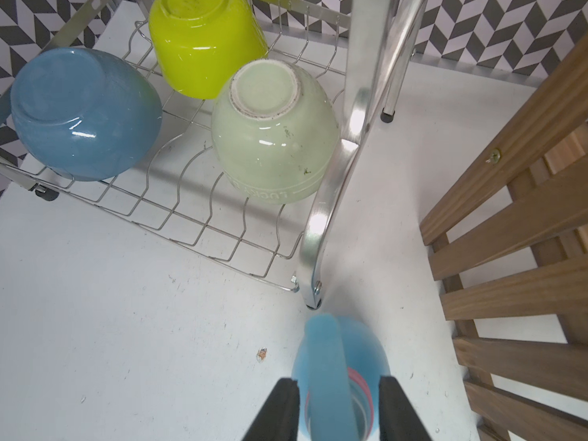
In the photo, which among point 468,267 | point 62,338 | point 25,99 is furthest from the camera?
point 62,338

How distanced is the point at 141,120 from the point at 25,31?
22.0 cm

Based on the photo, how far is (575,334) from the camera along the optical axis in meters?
0.12

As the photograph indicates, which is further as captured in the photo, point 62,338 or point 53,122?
point 62,338

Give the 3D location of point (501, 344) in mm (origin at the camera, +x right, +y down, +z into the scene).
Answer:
(150, 83, 178)

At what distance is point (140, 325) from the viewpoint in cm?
27.9

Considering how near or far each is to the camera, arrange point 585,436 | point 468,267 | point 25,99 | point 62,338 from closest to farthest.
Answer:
point 585,436 → point 468,267 → point 25,99 → point 62,338

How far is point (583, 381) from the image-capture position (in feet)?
0.39

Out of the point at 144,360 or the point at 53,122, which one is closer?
the point at 53,122

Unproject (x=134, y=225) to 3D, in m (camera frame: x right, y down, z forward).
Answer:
(-0.179, 0.006, 0.316)

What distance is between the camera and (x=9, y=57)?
32.9 cm

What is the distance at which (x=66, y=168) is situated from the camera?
25.9cm

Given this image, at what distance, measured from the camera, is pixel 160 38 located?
0.26 metres

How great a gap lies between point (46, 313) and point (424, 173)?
1.442ft

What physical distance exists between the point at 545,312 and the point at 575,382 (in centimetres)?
3.3

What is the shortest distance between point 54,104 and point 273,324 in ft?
0.85

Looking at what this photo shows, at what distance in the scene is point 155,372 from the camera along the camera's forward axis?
0.26 m

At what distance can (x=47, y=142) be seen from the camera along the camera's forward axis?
23.6 centimetres

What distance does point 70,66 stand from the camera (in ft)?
0.82

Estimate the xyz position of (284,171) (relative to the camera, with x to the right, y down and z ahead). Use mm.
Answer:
(-6, -37, 216)

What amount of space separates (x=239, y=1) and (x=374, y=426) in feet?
1.07

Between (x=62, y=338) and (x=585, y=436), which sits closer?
(x=585, y=436)

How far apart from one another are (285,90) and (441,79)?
280mm
